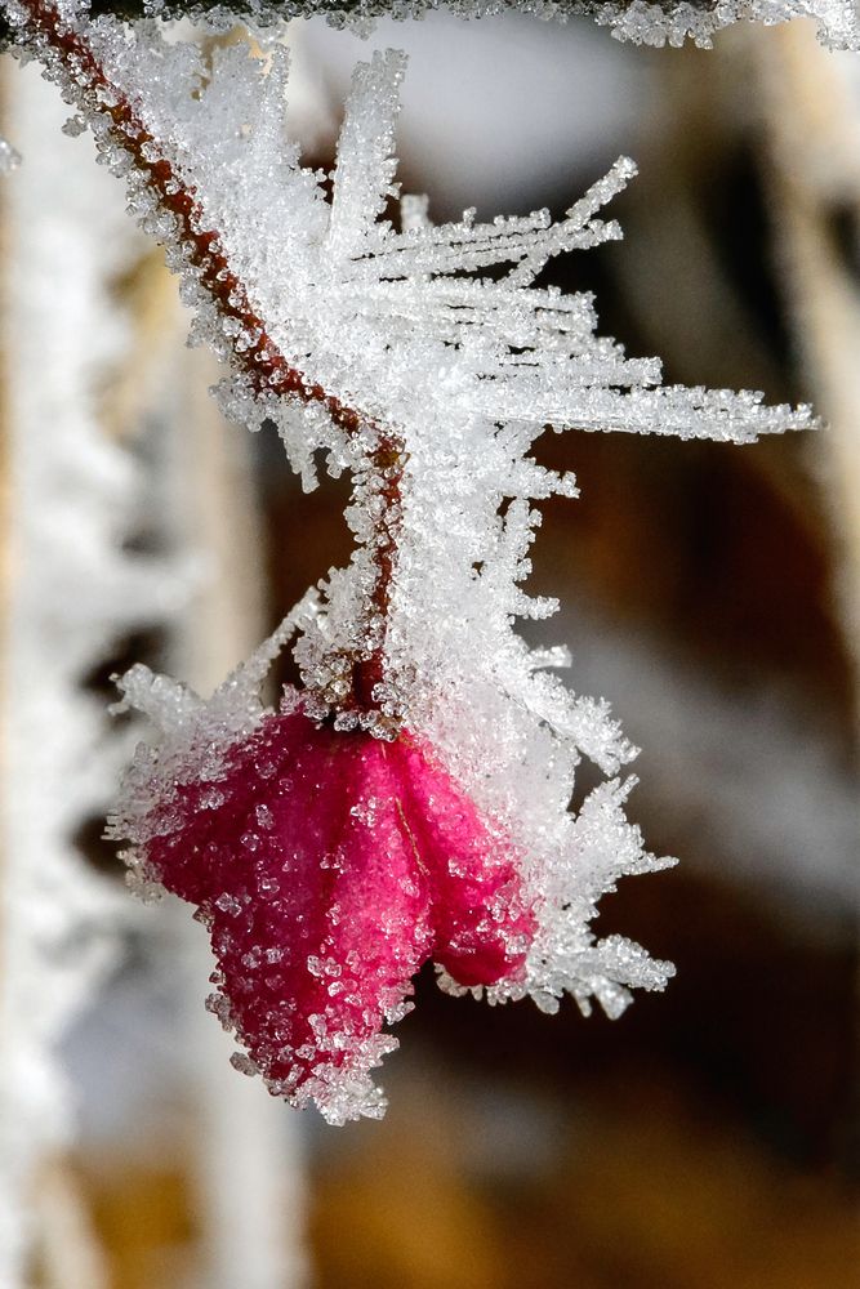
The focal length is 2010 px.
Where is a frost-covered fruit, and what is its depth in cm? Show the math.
Position in the image: (337, 895)
Opposite edges: (283, 717), (379, 1104)
Span in the image = sqrt((379 - 283)**2 + (1104 - 717)**2) = 399 px
Actual span ~ 1.3 cm
Depth = focal length * actual span / span in the image = 2010 * 1.3 / 399 = 6.5 cm
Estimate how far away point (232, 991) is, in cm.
6.3
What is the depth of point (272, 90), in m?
0.06
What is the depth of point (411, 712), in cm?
6.4
